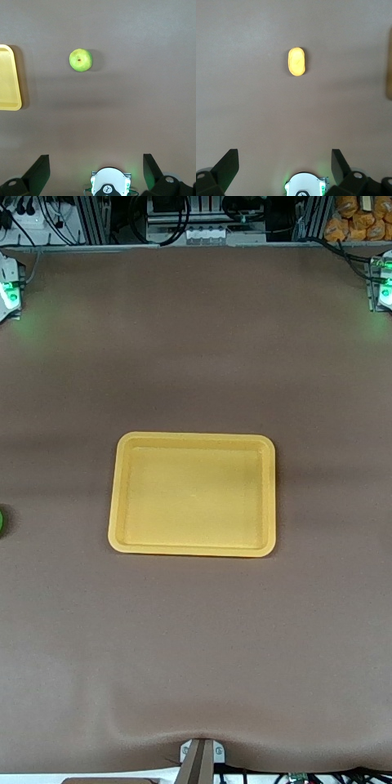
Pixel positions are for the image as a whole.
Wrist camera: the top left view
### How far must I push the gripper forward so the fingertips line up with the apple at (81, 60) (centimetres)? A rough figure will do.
39

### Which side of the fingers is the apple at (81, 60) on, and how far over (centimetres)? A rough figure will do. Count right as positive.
-7

